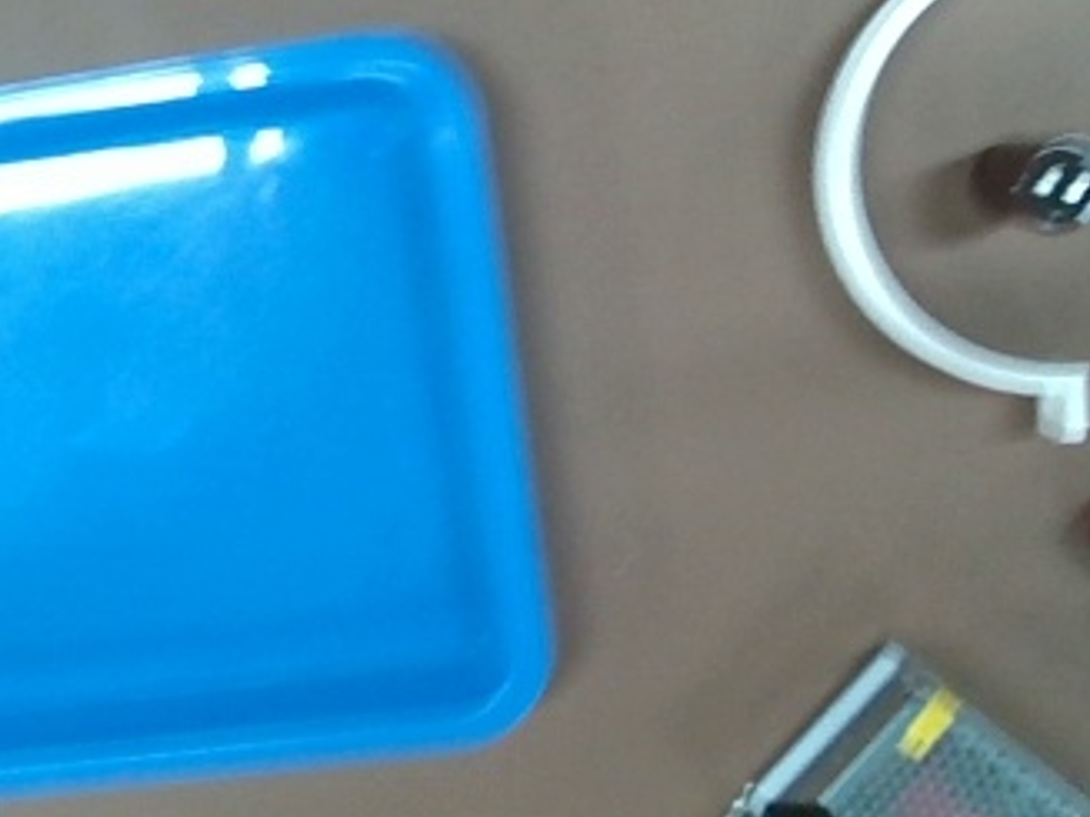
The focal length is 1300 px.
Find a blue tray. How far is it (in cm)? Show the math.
Position in the image: (75, 421)
Opposite edges: (17, 89), (116, 782)
Size in pixels = √((116 - 17)² + (782 - 89)²) = 700 px
Actual size ≈ 26.6 cm
Depth = focal length × actual size / size in pixels = 1300 × 26.6 / 700 = 49.4 cm
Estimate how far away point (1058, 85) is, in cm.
46.3
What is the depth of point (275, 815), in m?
0.54
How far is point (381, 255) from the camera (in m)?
0.48
